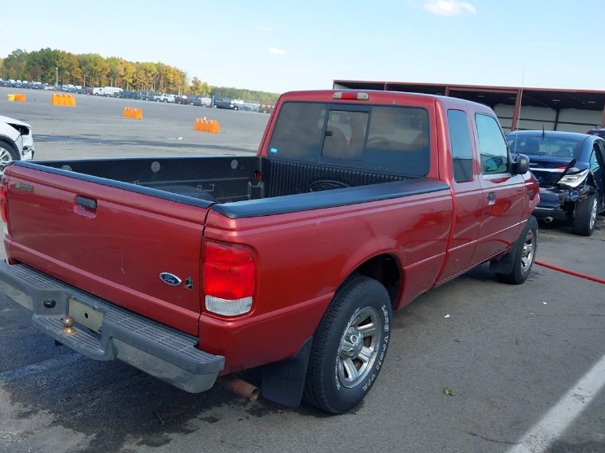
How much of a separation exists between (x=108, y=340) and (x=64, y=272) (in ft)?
2.20

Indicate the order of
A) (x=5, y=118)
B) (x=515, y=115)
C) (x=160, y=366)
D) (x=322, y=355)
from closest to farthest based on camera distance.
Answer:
(x=160, y=366)
(x=322, y=355)
(x=5, y=118)
(x=515, y=115)

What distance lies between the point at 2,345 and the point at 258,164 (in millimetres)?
2596

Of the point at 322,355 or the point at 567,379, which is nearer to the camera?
the point at 322,355

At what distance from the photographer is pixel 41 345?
4.15m

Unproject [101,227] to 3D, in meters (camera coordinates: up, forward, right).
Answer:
(-0.01, 3.04, -1.06)

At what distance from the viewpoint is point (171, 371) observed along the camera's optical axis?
2.66 m

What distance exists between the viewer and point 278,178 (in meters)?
5.30

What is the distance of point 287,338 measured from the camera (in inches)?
118

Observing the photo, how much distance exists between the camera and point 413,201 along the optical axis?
3784 millimetres

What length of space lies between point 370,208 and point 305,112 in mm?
2007

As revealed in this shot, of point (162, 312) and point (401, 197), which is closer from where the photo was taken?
point (162, 312)

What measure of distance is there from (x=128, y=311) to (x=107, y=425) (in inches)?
27.5

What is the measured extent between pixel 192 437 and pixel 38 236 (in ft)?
4.95

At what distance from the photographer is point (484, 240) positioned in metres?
5.15

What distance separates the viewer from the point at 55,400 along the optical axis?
3.43 m

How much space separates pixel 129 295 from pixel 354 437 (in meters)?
1.49

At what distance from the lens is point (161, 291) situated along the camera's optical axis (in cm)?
284

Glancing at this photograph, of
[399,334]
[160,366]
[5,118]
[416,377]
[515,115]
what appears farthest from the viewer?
[515,115]

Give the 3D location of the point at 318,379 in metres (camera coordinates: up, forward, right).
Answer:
(-0.85, 3.24, 0.09)

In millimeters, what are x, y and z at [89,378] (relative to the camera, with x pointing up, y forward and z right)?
(-989, 3740, -1384)

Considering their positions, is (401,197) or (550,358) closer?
(401,197)

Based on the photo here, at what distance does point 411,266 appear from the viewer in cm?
393
